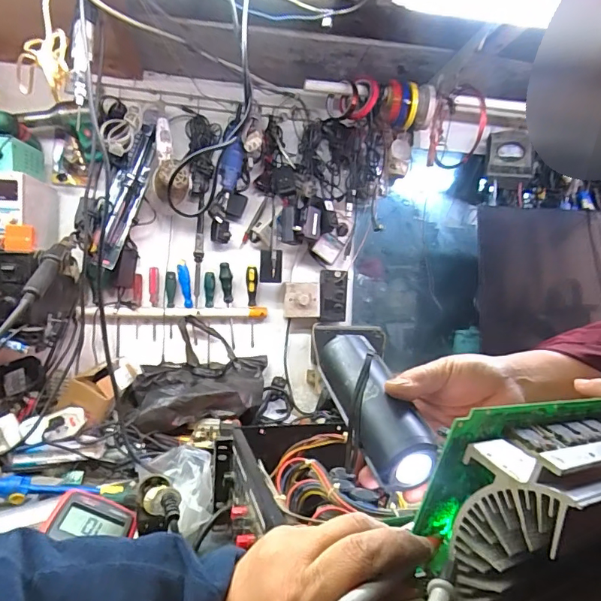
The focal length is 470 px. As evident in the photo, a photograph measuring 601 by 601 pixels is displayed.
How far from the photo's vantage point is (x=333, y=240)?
1.192m

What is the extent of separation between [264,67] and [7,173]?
1.955 feet

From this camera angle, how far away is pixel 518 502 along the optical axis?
0.246m

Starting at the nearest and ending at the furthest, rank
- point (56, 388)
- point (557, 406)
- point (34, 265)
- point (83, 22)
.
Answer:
point (557, 406) → point (83, 22) → point (34, 265) → point (56, 388)

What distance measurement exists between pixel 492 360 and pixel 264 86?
98.4cm

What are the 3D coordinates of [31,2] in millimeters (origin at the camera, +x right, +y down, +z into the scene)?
(-480, -531, 834)

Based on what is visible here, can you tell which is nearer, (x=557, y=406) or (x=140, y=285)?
(x=557, y=406)

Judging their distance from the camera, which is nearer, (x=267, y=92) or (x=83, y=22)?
(x=83, y=22)

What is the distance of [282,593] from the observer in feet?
0.760

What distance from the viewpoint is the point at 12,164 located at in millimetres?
928

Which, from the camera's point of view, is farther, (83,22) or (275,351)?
(275,351)

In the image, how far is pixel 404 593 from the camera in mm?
255

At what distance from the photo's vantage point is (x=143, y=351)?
1140 mm

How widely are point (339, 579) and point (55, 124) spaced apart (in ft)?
3.705

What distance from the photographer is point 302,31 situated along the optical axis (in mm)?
897

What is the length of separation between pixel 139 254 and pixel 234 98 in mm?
440

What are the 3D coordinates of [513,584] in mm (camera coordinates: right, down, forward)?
(116, 156, 256)

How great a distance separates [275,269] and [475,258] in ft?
1.944

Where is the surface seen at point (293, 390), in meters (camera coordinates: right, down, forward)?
(-0.018, 0.230, 1.201)

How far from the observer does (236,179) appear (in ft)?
3.729

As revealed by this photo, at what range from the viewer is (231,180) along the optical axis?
1134mm

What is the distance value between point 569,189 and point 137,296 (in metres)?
1.128

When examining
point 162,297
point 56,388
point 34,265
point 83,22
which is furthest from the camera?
point 162,297
